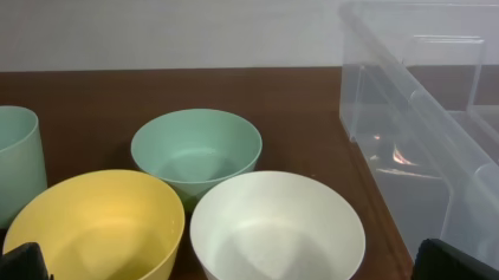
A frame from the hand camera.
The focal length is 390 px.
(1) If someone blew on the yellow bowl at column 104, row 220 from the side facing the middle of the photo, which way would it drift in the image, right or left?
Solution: left
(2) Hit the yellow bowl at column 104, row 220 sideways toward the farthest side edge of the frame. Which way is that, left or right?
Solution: right
